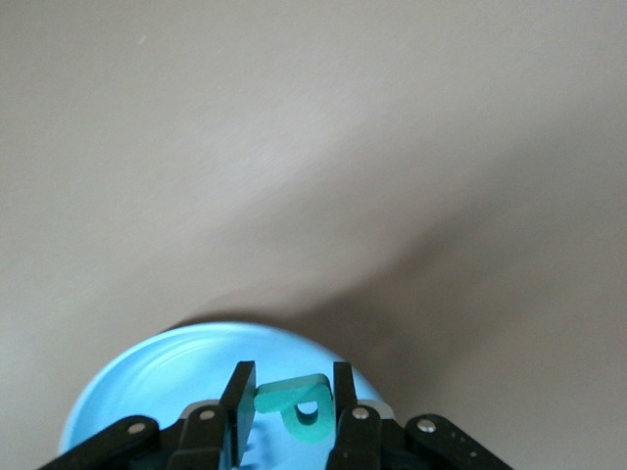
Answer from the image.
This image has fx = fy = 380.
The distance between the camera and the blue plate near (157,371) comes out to 22.0 cm.
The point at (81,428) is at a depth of 21.5 cm.
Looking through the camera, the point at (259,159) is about 21.1 cm away.
